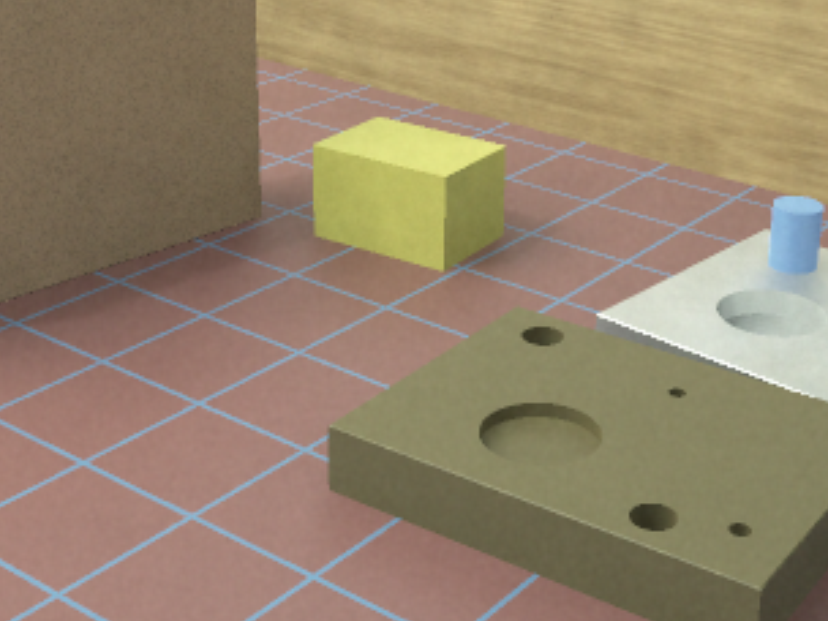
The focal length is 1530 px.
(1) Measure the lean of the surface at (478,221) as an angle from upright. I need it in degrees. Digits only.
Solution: 0
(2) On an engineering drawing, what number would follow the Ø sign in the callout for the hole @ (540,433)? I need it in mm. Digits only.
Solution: 39
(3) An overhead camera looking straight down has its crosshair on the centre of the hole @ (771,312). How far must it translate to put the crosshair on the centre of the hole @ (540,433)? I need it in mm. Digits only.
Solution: 138
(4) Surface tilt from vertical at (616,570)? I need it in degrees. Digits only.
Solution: 0
